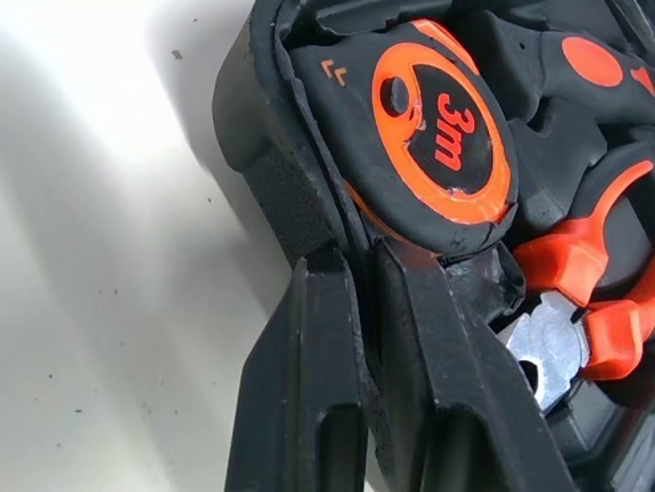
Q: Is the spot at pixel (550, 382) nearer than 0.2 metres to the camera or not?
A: yep
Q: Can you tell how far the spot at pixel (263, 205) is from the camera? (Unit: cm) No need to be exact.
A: about 11 centimetres
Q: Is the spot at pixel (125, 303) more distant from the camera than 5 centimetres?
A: yep
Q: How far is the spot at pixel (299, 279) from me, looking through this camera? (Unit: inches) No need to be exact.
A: about 3 inches
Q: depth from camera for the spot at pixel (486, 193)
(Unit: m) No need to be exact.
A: about 0.12 metres
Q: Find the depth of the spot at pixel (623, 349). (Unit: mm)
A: about 137 millimetres
